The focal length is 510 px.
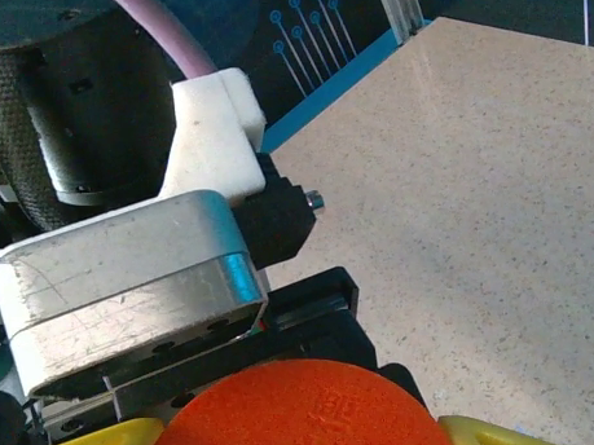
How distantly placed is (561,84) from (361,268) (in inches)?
12.39

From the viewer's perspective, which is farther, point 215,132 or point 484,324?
point 484,324

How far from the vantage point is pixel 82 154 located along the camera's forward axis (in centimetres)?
15.9

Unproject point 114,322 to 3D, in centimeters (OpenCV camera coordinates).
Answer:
(-2.9, 1.6, 7.9)

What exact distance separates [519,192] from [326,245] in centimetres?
21.3

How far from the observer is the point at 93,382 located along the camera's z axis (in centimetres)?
8.6

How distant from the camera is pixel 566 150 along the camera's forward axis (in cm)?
52.2

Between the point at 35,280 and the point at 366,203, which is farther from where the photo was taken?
the point at 366,203

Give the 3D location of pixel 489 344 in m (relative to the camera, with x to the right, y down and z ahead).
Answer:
(0.163, 0.104, 0.422)

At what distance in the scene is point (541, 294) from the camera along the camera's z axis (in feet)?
1.414

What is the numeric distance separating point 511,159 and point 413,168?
11.1 centimetres

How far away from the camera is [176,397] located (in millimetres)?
135

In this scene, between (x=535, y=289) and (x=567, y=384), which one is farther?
(x=535, y=289)

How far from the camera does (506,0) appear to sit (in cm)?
67.7

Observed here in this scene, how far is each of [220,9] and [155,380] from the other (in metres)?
0.687

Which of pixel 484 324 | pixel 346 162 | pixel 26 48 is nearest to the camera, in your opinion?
pixel 26 48

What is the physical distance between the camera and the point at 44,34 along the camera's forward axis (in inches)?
5.41

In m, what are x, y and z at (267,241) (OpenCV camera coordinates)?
(-0.006, 0.004, 0.103)

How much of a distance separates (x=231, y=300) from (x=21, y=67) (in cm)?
10.0

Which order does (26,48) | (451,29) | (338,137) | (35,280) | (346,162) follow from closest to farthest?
(35,280)
(26,48)
(346,162)
(338,137)
(451,29)

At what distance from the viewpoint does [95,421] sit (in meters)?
0.134

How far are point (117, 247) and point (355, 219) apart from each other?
0.524m

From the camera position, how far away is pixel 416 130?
65.4cm
